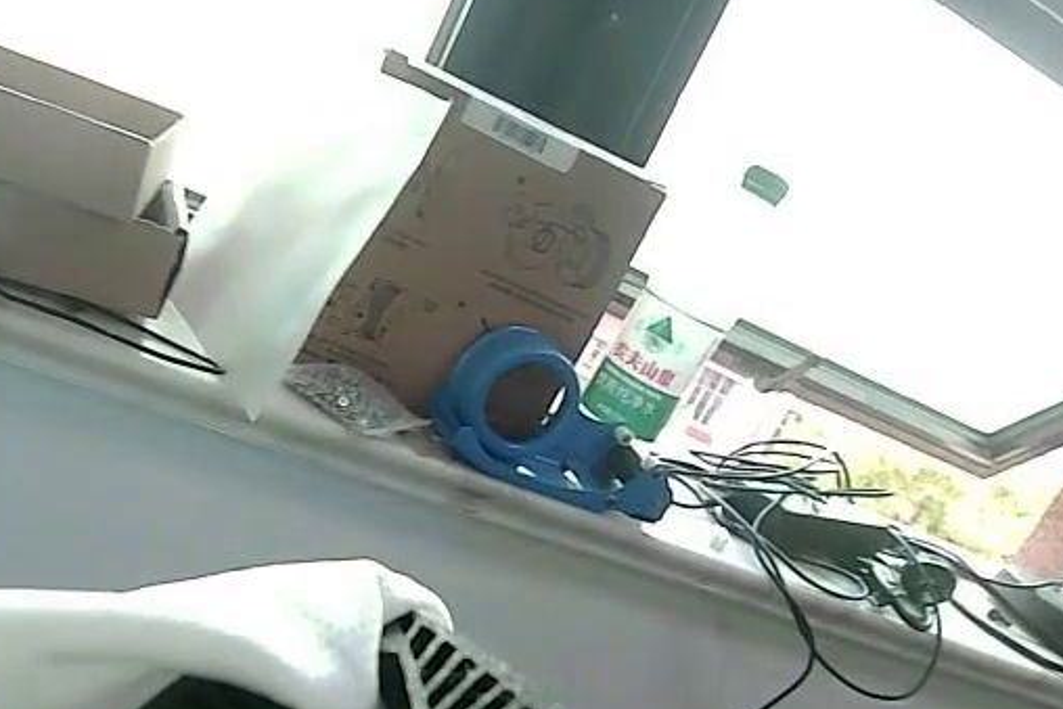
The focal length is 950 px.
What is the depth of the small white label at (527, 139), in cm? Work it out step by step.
Physical span ≈ 8.7 cm
Opposite edges: (465, 108), (573, 162)
Apparent span = √((573 - 465)² + (162 - 108)²) = 121 px
Distance from the camera = focal length · physical span / apparent span = 950 · 8.7 / 121 = 68.3 cm
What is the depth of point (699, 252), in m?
0.747
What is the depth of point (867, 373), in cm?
107.2
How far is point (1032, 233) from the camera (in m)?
1.025
